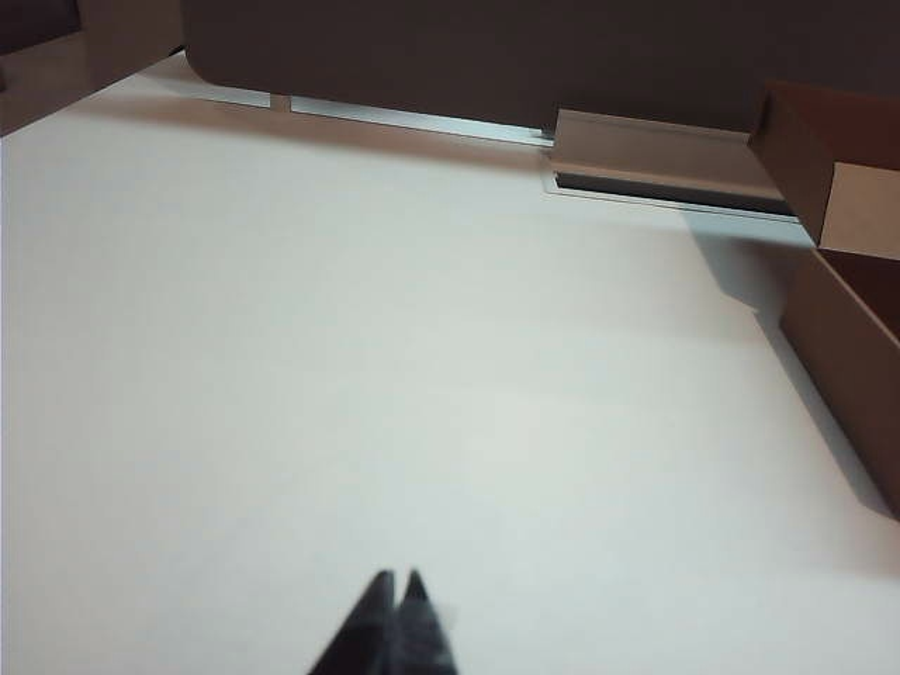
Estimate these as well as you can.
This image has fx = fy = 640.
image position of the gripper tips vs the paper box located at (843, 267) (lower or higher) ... lower
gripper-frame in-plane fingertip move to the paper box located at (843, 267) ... 10.5 inches right, 3.6 inches down
